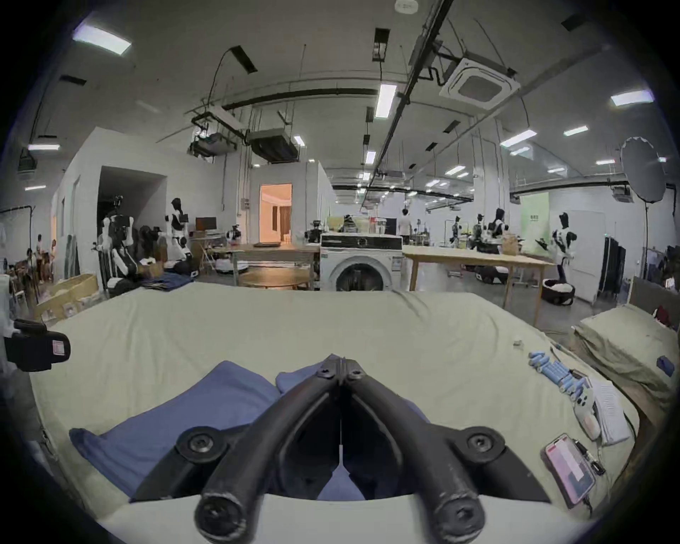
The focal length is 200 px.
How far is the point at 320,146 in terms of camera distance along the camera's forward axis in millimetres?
8287

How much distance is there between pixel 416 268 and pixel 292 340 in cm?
118.2

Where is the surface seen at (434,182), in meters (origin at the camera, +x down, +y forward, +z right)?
(-3.926, 7.664, 4.110)

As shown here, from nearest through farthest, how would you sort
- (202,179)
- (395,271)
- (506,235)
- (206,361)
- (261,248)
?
(206,361), (395,271), (261,248), (506,235), (202,179)

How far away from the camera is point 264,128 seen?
20.032 ft

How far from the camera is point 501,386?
0.310m

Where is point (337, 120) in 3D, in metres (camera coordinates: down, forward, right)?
(-5.792, 6.297, -0.081)

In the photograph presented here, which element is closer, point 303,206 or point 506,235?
point 506,235

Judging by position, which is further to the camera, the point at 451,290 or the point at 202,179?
the point at 202,179

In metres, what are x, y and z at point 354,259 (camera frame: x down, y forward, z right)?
(-0.085, 1.414, 0.105)

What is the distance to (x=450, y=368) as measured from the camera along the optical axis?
40.4 cm

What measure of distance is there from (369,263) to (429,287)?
239.9 cm

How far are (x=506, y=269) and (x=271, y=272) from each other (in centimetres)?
437.7

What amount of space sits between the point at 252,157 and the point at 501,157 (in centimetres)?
843.6

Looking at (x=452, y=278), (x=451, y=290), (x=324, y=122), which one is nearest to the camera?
(x=451, y=290)

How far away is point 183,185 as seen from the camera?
3954 mm

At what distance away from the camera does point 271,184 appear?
5998 mm

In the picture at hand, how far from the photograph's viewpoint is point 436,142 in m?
7.384

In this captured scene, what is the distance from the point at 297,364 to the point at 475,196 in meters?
7.330

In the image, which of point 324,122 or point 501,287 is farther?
point 324,122

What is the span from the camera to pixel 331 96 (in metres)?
4.795

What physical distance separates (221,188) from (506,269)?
790.3cm

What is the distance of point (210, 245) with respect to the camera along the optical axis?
158.91 inches
